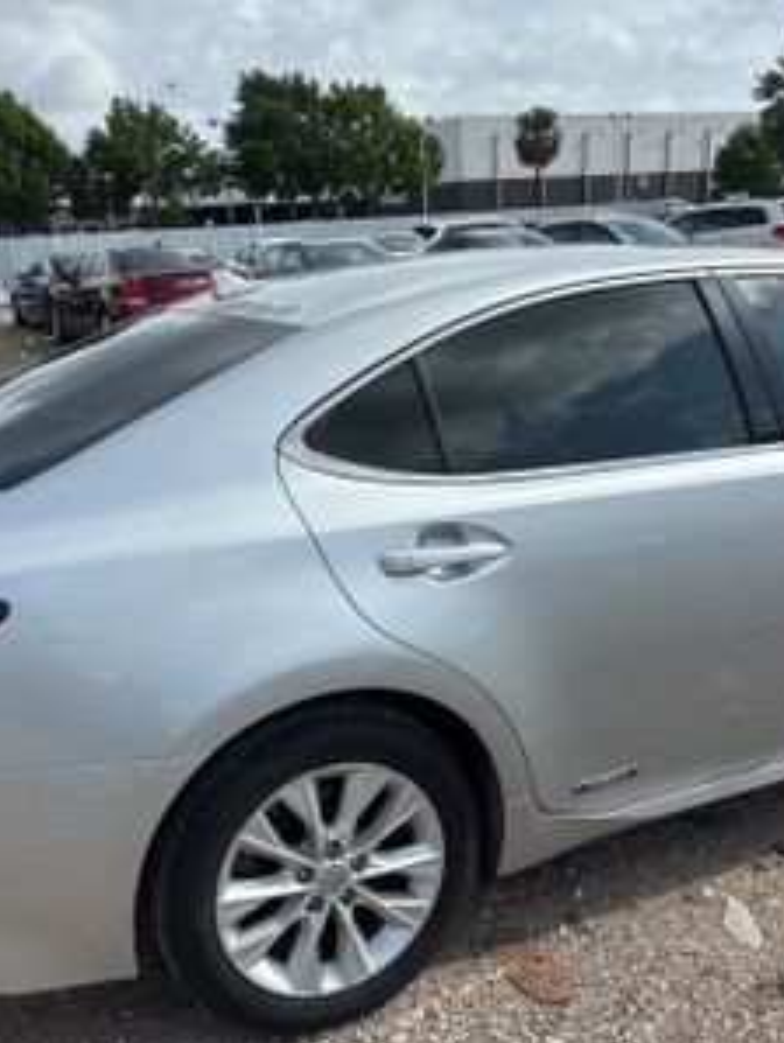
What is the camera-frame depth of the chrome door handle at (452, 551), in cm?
195.2
